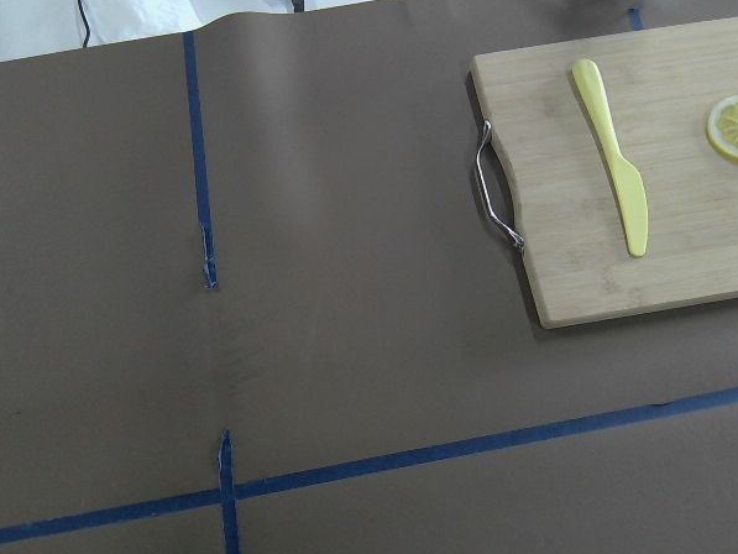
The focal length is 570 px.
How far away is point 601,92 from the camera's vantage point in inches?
18.18

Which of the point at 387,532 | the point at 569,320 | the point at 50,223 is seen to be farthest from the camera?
the point at 50,223

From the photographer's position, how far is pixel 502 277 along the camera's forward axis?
43.5 centimetres

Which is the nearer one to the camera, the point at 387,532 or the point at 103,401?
the point at 387,532

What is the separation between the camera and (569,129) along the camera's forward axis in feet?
1.506

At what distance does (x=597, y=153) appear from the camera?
0.450 m

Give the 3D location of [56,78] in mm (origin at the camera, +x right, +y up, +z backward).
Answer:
(-279, 177, -515)

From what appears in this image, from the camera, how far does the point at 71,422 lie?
409 millimetres

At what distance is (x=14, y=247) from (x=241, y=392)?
22.2 cm

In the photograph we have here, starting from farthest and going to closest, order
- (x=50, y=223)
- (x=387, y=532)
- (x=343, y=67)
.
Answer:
1. (x=343, y=67)
2. (x=50, y=223)
3. (x=387, y=532)

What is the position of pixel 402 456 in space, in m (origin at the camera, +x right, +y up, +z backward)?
(0.023, -0.123, -0.394)

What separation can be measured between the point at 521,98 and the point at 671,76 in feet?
0.424

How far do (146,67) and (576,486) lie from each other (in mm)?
489

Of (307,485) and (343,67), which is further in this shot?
(343,67)

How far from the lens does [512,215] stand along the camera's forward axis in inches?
17.76

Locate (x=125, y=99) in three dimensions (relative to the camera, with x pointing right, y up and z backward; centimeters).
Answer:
(-21.3, 15.5, -50.5)

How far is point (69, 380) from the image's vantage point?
42.0 centimetres

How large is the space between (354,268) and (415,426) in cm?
12.6

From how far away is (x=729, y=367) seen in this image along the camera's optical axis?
0.405m

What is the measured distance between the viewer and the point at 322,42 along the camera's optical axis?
51.8 centimetres

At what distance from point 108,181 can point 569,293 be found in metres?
0.376

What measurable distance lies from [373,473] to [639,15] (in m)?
0.461
